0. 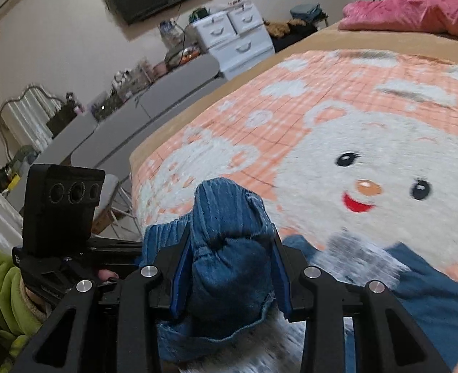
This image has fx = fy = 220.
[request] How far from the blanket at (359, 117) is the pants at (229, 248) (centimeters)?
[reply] About 33.4 cm.
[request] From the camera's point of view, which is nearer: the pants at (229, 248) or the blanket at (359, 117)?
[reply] The pants.
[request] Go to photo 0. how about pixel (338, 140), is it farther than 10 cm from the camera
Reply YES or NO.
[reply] YES.
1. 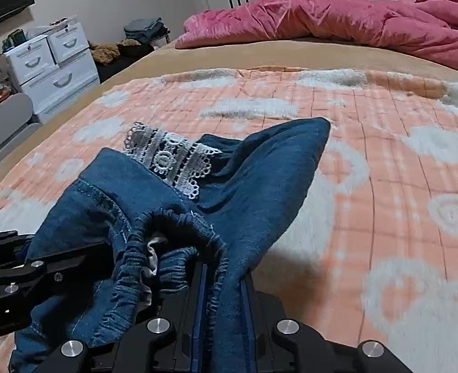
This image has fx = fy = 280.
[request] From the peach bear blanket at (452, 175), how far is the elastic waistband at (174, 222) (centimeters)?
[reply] About 32.5 cm.
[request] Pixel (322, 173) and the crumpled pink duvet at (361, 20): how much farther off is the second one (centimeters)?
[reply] About 37.6 cm.
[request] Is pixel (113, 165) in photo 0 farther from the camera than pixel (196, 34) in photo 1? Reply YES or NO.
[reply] YES.
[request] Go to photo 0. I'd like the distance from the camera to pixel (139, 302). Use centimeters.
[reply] About 6.2 cm.
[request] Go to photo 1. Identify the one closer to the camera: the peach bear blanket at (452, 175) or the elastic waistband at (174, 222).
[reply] The elastic waistband.
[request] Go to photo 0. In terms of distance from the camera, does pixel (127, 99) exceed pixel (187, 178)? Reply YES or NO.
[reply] YES.
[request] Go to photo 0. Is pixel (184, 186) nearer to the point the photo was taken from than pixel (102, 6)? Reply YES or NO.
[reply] YES.
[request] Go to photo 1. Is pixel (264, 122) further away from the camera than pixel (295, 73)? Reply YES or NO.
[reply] NO.
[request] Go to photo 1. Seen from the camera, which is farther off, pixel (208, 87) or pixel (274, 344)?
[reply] Pixel (208, 87).
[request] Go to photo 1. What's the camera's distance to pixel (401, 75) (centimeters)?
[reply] About 42.8 cm.
